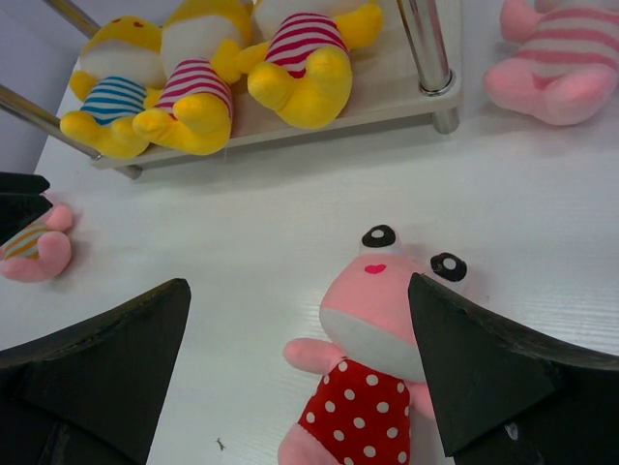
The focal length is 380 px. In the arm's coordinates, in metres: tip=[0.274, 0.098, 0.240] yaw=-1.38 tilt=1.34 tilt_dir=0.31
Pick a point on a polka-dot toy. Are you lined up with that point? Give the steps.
Polka-dot toy: at (355, 414)
Spot straight below the gripper: (391, 336)
Error right in the image ≈ -0.037 m
Error up in the image ≈ -0.047 m
Image right, in the arm's axes = (cos(yaw), sin(yaw)) = (cos(-1.38), sin(-1.38)) = (0.190, -0.982)
Image up, in the arm's axes = (-sin(yaw), cos(yaw)) = (0.982, 0.190)
Move = error right × image right + error up × image up = -0.037 × (0.190, -0.982) + (-0.047) × (0.982, 0.190) = (-0.053, 0.027) m
New position = tip + move = (0.274, 0.098) + (-0.053, 0.027) = (0.221, 0.125) m
Length of the move = √((-0.053)² + 0.027²) = 0.059 m
Lined up (within 0.02 m)? 0.059 ≥ 0.02, so no
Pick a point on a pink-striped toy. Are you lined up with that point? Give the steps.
Pink-striped toy: at (559, 77)
Spot straight below the gripper: (391, 336)
Error right in the image ≈ 0.143 m
Error up in the image ≈ 0.181 m
Image right, in the arm's axes = (cos(yaw), sin(yaw)) = (cos(-1.38), sin(-1.38)) = (0.190, -0.982)
Image up, in the arm's axes = (-sin(yaw), cos(yaw)) = (0.982, 0.190)
Move = error right × image right + error up × image up = 0.143 × (0.190, -0.982) + 0.181 × (0.982, 0.190) = (0.205, -0.106) m
New position = tip + move = (0.274, 0.098) + (0.205, -0.106) = (0.479, -0.008) m
Length of the move = √(0.205² + (-0.106)²) = 0.231 m
Lined up (within 0.02 m)? 0.231 ≥ 0.02, so no
